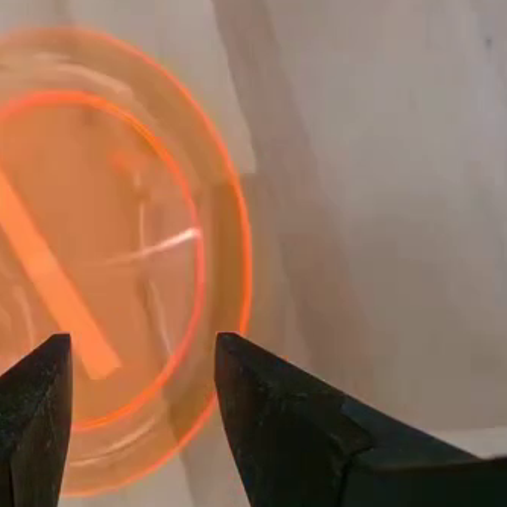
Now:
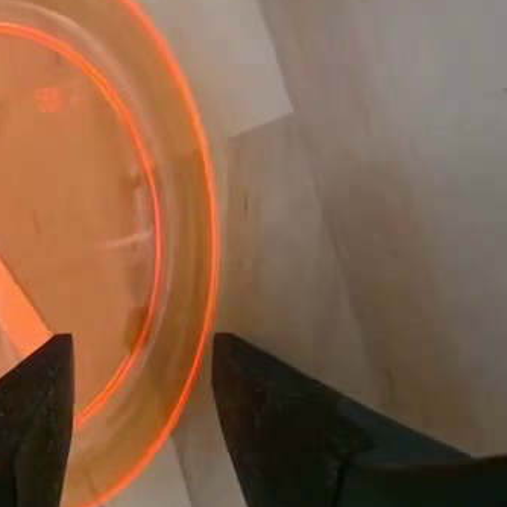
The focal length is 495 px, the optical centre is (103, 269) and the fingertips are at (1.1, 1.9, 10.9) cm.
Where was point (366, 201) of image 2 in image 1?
[313, 240]
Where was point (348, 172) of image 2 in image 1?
[297, 220]
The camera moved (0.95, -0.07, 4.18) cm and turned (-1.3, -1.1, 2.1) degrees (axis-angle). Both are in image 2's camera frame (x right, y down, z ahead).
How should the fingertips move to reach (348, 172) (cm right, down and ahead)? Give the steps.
Same point in image 1: (297, 220)
Lens distortion: small
With the camera's turn undone = (297, 220) rotated by (1.3, 1.1, -2.1) degrees = (306, 201)
Disparity in x = 306 - 348 = -42 px
Pixels from centre = 306 - 103 = 203 px
Depth = (focal length * move right - pixels from centre * move ahead) / disparity = (495 * 0.95 - 203 * 4.18) / (-42) = (470.25 - 848.54) / (-42) = -378.29 / (-42) = 9.0 cm
Right of the camera = (x - centre x) * depth / focal length = (348 - 103) * 9.0 / 495 = 4.5 cm
Down from the camera = (y - centre y) * depth / focal length = (172 - 269) * 9.0 / 495 = -1.8 cm
From the fingertips = (right, down, depth) - fingertips = (4.5, -1.8, 9.0) - (1.1, 1.9, 10.9) = (3.4, -3.7, -1.9) cm
Would closing now pinch that exact spot? no
